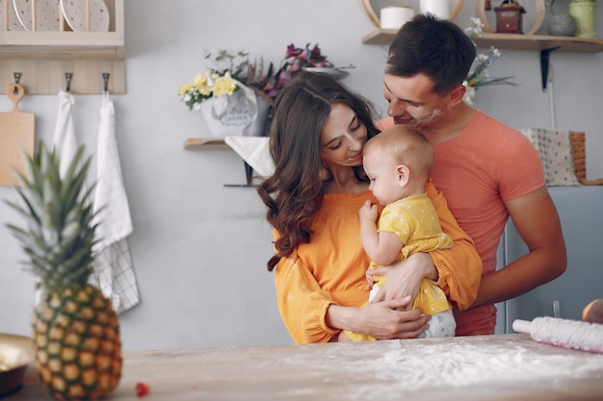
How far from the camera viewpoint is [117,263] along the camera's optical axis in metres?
3.02

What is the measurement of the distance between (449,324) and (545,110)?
2.14 m

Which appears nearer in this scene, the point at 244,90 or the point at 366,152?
the point at 366,152

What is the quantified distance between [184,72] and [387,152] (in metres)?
1.55

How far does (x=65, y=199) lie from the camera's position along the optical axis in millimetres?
943

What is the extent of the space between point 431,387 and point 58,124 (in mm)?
2261

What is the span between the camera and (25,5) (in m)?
2.81

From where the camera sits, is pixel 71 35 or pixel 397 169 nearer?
pixel 397 169

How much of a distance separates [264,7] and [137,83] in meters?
0.62

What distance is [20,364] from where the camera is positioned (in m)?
1.08

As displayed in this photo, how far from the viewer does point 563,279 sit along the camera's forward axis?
109 inches

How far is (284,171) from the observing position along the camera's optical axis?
189 cm

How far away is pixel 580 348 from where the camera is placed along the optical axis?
51.6 inches

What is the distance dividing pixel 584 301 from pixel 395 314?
1418 mm

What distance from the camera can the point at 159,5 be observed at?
3.09 meters

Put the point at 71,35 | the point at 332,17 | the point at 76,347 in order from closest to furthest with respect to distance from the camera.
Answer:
the point at 76,347
the point at 71,35
the point at 332,17

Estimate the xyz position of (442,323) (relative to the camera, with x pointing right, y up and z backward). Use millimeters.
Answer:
(315, -275, -1711)

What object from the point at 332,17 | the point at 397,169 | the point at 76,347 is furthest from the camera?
the point at 332,17

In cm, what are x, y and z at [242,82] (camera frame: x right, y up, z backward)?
(-23, 47, -302)

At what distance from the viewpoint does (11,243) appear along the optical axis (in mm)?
2973

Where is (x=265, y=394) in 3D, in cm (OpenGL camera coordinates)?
(-5, -26, -103)

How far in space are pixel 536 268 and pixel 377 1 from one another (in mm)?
1713

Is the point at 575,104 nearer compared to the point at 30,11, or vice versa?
the point at 30,11
